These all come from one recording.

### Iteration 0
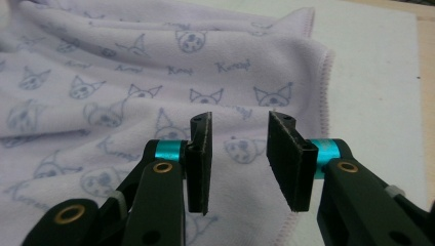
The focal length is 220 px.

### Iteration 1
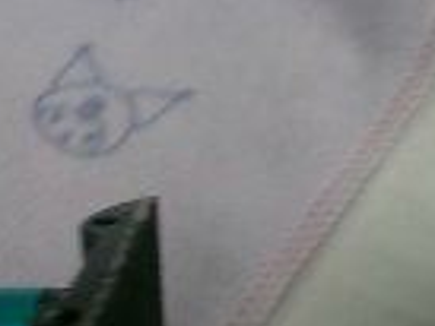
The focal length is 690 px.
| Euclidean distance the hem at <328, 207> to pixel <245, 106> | 0.028 m |
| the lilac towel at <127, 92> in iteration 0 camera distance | 0.188 m |
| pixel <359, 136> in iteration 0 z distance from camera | 0.156 m |
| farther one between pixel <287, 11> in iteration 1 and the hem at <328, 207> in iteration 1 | pixel <287, 11> in iteration 1 |
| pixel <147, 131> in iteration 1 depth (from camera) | 0.136 m |
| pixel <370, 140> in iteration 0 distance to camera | 0.153 m |
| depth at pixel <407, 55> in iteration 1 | 0.140 m |
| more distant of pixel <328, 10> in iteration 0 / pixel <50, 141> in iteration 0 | pixel <328, 10> in iteration 0 |
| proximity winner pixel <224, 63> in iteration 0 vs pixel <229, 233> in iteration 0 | pixel <229, 233> in iteration 0 |
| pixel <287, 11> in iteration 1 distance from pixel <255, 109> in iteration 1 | 0.028 m |
